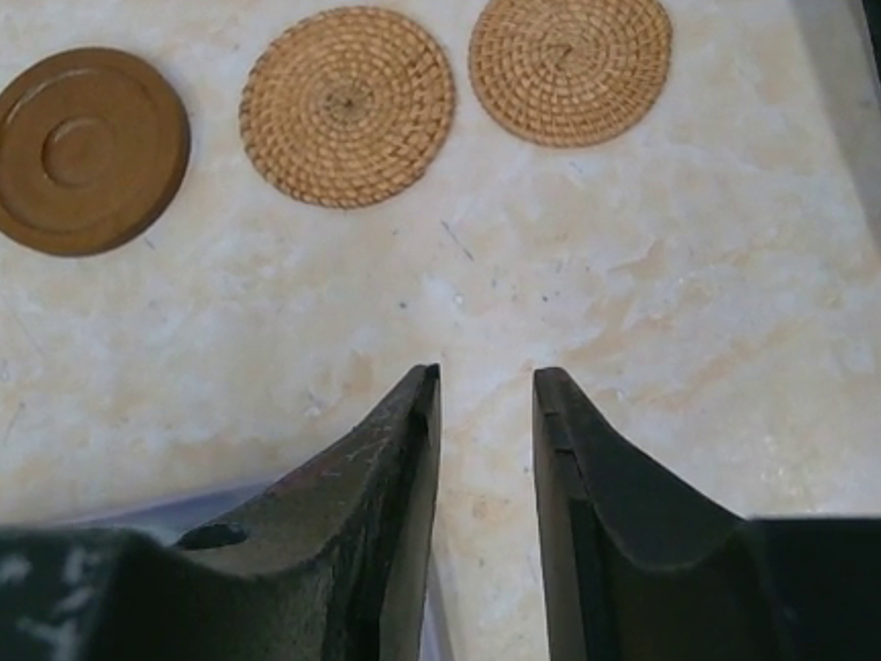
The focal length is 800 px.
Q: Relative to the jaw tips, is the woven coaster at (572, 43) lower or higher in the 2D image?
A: The woven coaster at (572, 43) is higher in the 2D image.
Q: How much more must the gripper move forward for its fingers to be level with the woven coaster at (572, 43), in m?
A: That'd be 0.255 metres.
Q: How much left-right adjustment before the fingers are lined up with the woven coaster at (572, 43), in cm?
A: It comes to 3.7 centimetres to the right.
